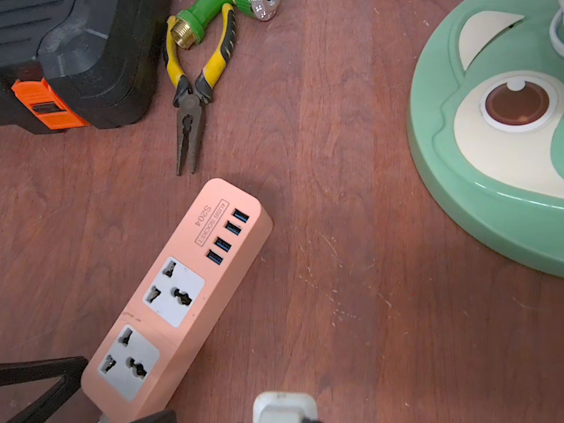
1. the power strip how wide
[inches]
2.2 in, roughly.
